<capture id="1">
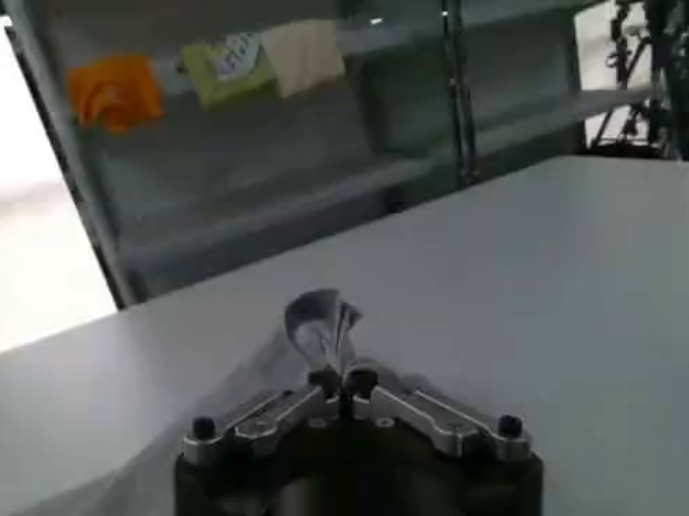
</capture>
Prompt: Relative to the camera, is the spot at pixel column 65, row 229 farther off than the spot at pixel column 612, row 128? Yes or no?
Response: no

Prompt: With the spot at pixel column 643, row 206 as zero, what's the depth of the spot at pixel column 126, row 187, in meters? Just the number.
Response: 0.81

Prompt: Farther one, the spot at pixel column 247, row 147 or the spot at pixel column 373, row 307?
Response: spot at pixel column 247, row 147

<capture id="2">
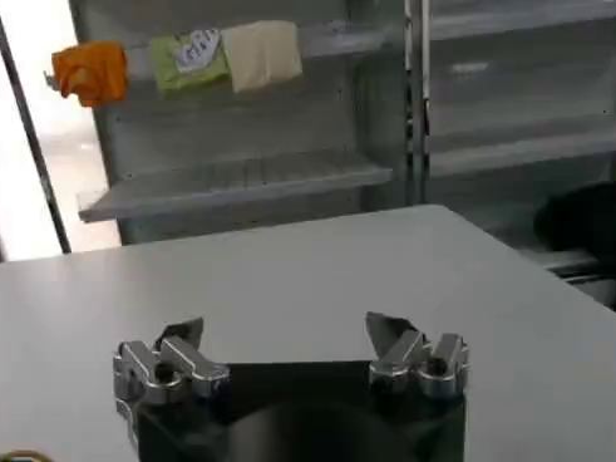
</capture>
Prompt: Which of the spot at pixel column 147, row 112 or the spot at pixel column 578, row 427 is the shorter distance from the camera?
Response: spot at pixel column 578, row 427

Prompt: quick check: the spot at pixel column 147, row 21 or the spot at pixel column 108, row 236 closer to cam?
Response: spot at pixel column 147, row 21

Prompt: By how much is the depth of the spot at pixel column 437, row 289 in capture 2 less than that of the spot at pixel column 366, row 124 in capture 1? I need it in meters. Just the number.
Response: 1.22

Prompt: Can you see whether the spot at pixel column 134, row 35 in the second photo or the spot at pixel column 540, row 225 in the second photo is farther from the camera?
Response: spot at pixel column 540, row 225 in the second photo

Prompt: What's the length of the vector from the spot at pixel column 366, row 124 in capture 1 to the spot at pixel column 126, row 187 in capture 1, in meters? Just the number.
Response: 0.83

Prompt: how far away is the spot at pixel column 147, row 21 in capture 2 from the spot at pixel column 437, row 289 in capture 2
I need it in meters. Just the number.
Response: 1.40

